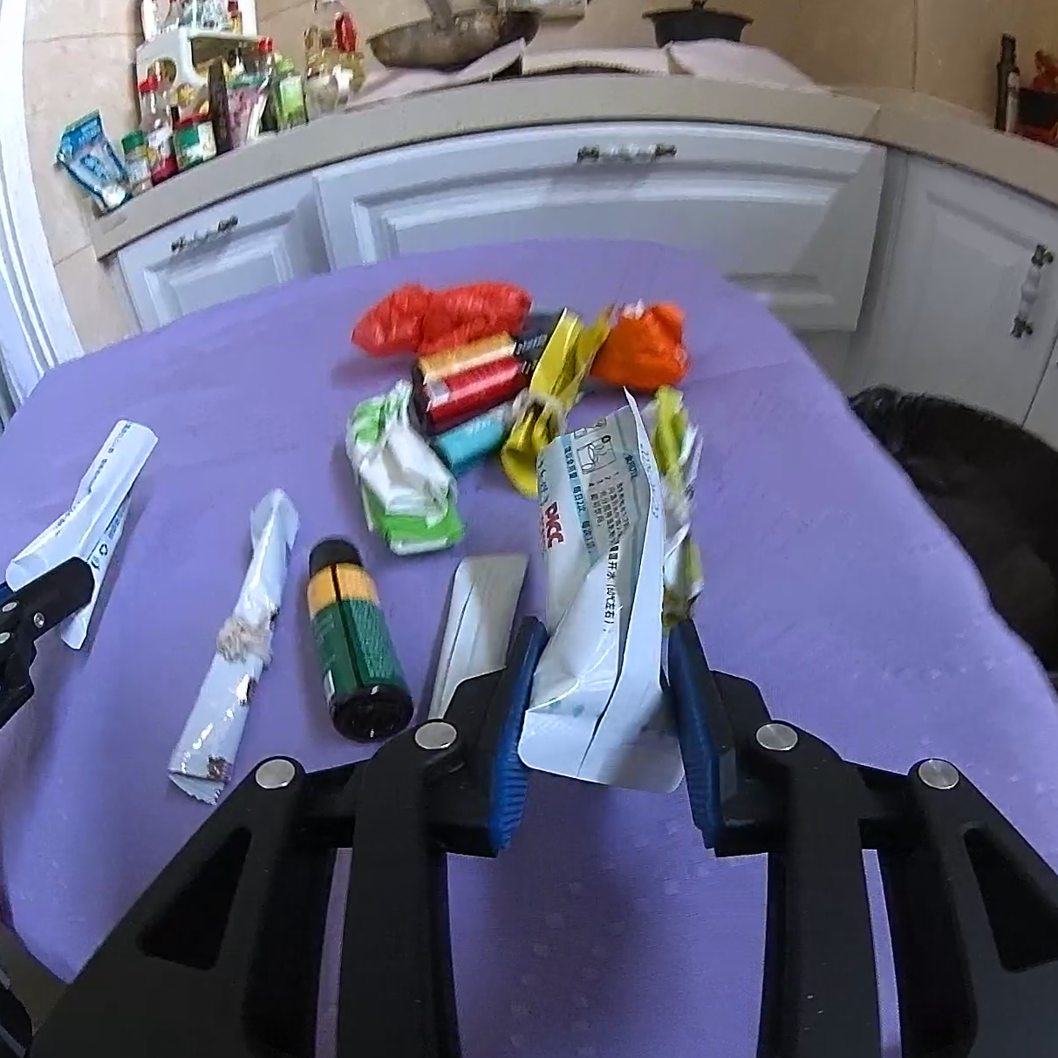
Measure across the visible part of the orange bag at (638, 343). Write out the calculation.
Actual size ≈ 3.9 cm
Opposite edges: (607, 335), (689, 358)
Apparent size = √((689 − 607)² + (358 − 335)²) = 85 px
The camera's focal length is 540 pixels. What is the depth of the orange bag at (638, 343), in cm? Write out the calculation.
Distance from the camera = focal length × actual size ÷ apparent size = 540 × 3.9 ÷ 85 = 24.8 cm
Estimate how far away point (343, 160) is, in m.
0.523
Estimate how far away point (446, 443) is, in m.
0.203
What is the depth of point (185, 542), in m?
0.188
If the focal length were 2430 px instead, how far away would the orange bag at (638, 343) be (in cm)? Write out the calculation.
Distance from the camera = focal length × actual size ÷ apparent size = 2430 × 3.9 ÷ 85 = 111.5 cm
